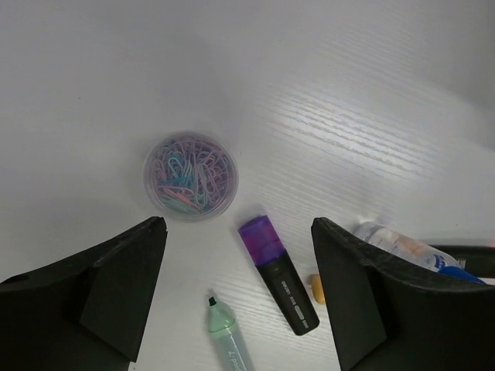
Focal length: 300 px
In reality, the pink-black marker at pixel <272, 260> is 26 millimeters wide.
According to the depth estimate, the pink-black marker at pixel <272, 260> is 230 millimeters from the camera.
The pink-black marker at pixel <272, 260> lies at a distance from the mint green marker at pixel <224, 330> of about 70 millimeters.
